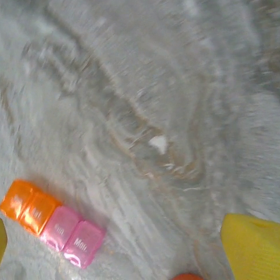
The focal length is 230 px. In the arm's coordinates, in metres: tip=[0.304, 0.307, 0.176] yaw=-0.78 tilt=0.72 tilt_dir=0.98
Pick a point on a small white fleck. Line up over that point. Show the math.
Small white fleck: at (158, 143)
Going straight down, the gripper lands at: (137, 211)
Offset right in the image ≈ 0.027 m
Offset up in the image ≈ 0.072 m
Image right, in the arm's axes = (cos(yaw), sin(yaw)) = (cos(-0.78), sin(-0.78)) = (0.711, -0.703)
Image up, in the arm's axes = (-sin(yaw), cos(yaw)) = (0.703, 0.711)
Move = offset right × image right + offset up × image up = 0.027 × (0.711, -0.703) + 0.072 × (0.703, 0.711) = (0.070, 0.032) m
New position = tip + move = (0.304, 0.307) + (0.070, 0.032) = (0.374, 0.339) m
Distance to move = √(0.070² + 0.032²) = 0.077 m
Lined up before the move (within 0.02 m)? 0.077 ≥ 0.02, so no
